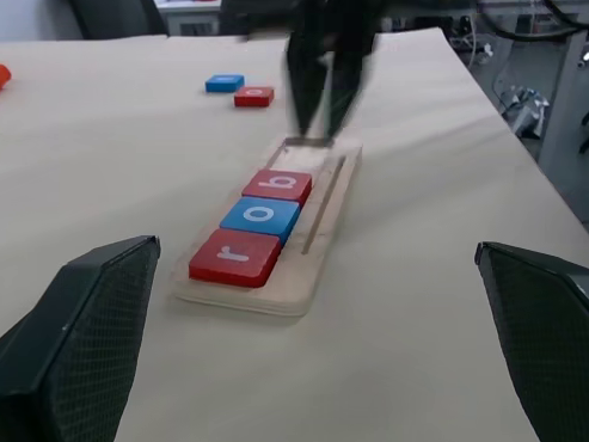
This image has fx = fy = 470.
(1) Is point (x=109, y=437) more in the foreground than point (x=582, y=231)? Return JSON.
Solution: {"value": true}
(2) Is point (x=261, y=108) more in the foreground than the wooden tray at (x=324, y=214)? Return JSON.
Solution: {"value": false}
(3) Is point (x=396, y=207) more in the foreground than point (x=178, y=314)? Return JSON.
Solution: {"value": false}
